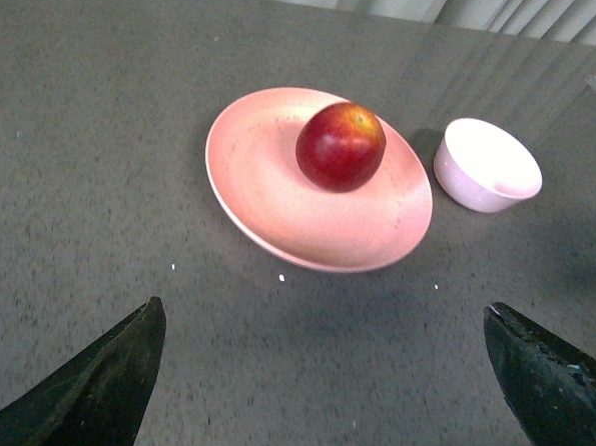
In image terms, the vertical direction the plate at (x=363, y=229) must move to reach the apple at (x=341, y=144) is up.
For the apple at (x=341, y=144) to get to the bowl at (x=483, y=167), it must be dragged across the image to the right.
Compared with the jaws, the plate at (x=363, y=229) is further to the right in the image.
